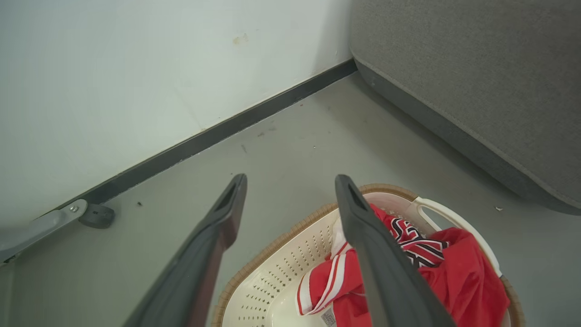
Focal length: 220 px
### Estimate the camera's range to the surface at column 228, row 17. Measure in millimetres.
379 mm

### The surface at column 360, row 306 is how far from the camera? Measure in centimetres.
27.0 cm

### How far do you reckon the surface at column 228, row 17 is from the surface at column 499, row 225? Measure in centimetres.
61.8 cm

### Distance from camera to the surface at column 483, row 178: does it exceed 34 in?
no

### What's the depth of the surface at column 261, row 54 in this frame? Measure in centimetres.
46.4 cm

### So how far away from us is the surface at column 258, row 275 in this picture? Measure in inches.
10.6 in

